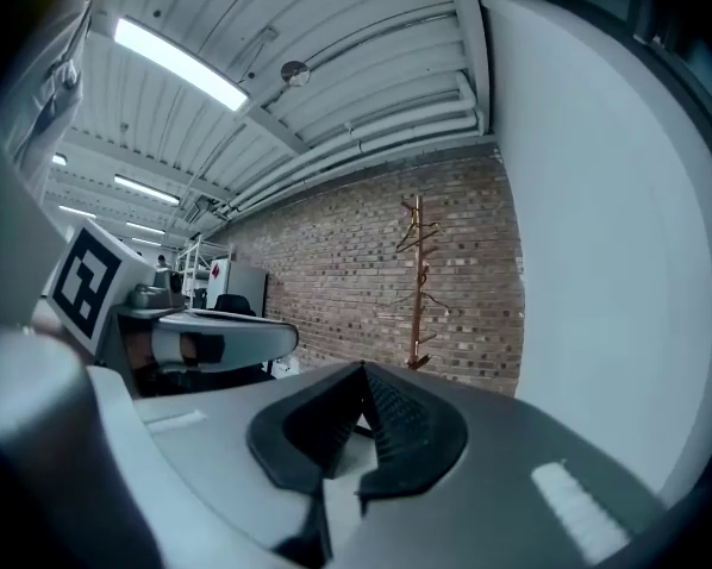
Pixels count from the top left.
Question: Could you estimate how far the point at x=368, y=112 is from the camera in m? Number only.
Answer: 1.22

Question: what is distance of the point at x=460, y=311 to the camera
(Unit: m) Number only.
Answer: 1.09

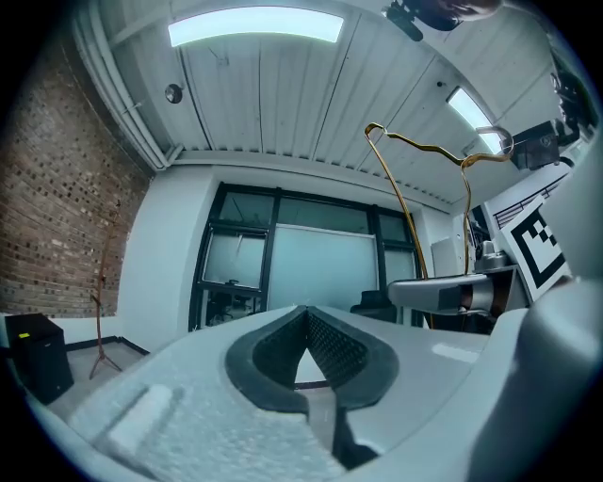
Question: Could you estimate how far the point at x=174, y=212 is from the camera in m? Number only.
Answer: 1.42

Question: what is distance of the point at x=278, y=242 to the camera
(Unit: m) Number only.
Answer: 1.86

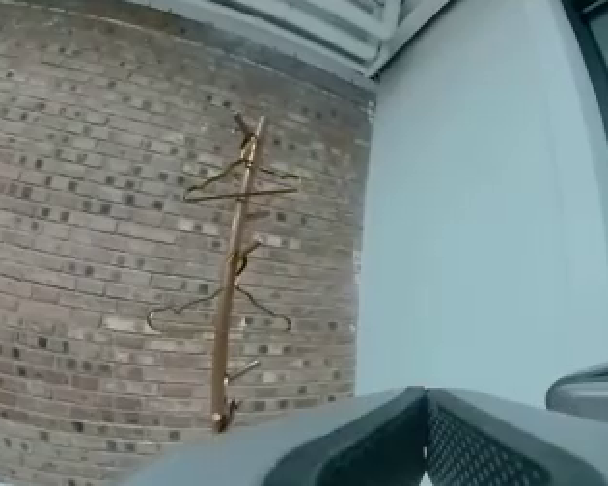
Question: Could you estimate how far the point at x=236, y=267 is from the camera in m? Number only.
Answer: 0.74

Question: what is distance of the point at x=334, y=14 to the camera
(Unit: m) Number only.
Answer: 1.13

